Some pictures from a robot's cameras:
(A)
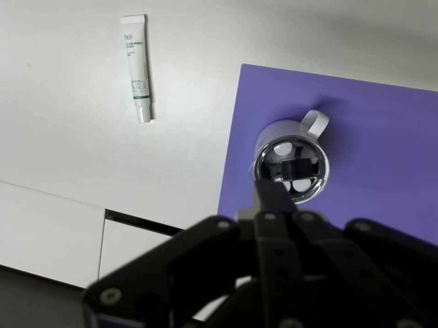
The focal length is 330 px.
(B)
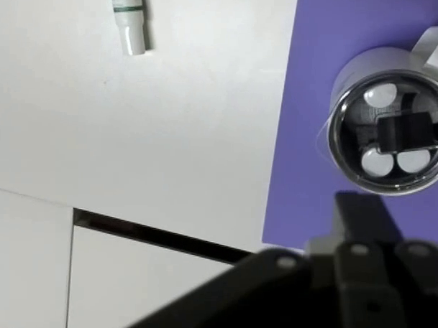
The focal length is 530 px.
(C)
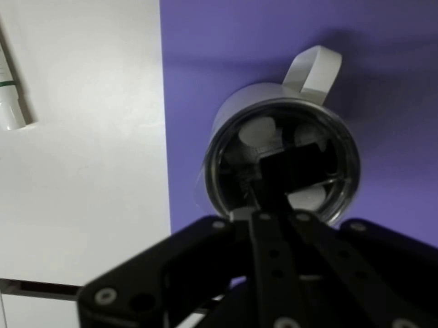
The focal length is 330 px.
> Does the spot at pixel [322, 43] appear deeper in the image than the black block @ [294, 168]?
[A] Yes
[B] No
[A]
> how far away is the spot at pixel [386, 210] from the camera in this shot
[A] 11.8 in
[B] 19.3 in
[A]
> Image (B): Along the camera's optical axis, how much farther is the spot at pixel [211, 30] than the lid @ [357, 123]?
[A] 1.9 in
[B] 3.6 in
[B]
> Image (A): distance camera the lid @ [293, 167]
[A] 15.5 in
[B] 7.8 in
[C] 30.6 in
[A]
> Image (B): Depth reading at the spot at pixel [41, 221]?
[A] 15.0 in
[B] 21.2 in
[B]
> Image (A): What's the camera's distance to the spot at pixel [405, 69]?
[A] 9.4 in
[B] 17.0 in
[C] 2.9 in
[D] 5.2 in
[B]
